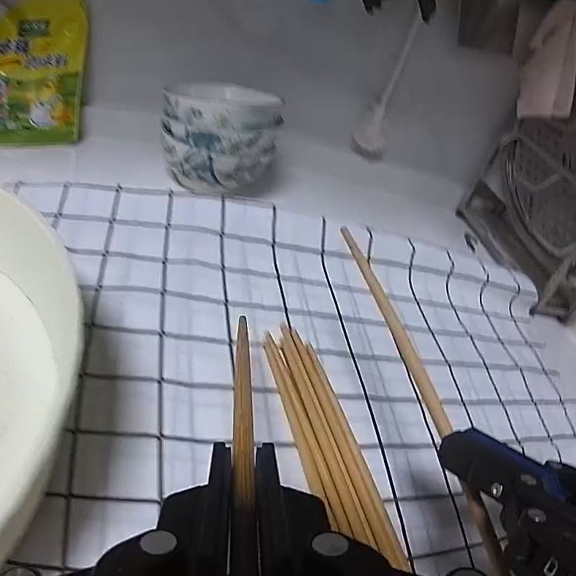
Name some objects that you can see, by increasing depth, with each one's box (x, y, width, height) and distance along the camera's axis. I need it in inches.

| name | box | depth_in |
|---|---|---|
| patterned ceramic bowl | [163, 83, 121, 50] | 13.8 |
| patterned ceramic bowl | [161, 114, 116, 42] | 14.7 |
| patterned ceramic bowl | [162, 130, 114, 64] | 15.6 |
| white ladle | [352, 16, 72, 144] | 20.1 |

